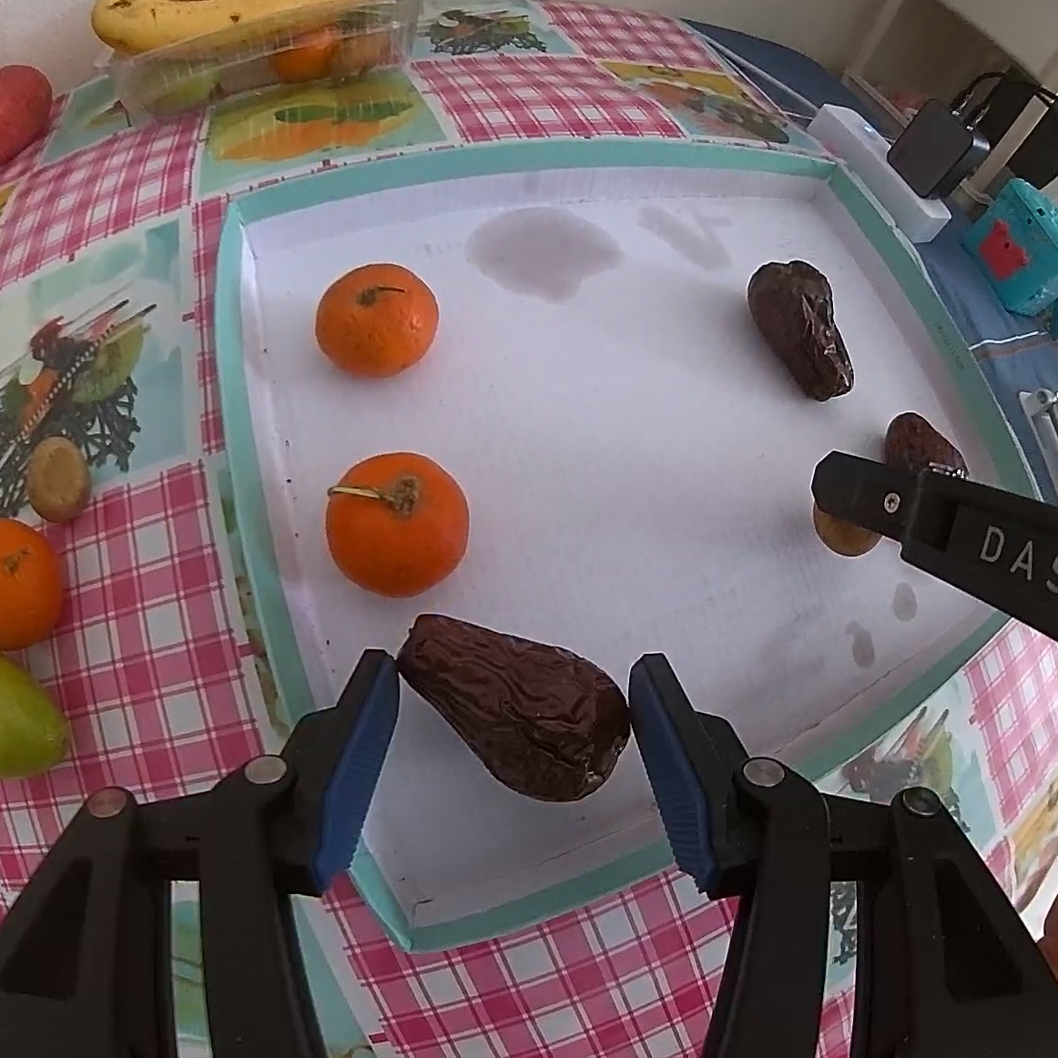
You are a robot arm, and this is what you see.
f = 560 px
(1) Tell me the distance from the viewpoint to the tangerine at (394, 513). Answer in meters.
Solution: 0.126
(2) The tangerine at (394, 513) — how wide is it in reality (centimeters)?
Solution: 3.5
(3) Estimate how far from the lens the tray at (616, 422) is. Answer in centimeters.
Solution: 17.7
